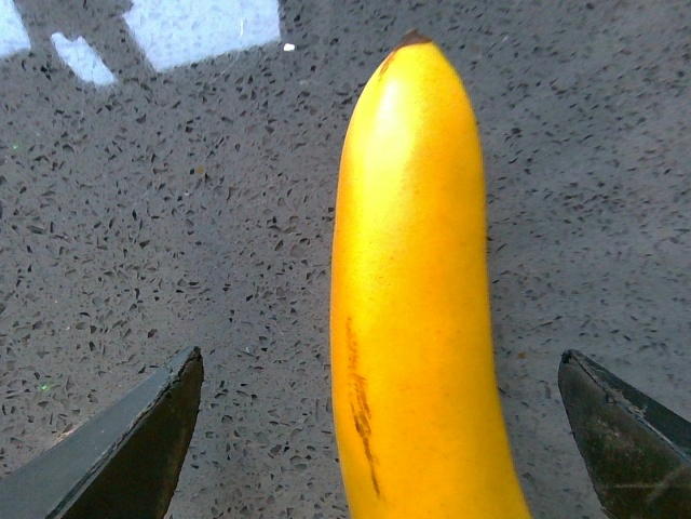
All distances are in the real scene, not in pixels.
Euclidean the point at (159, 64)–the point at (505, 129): 11 centimeters
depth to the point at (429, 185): 9 centimeters
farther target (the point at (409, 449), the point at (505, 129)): the point at (505, 129)
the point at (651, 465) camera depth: 7 centimeters
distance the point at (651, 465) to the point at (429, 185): 6 centimeters
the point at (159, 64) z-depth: 12 centimeters
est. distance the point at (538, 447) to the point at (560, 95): 11 centimeters
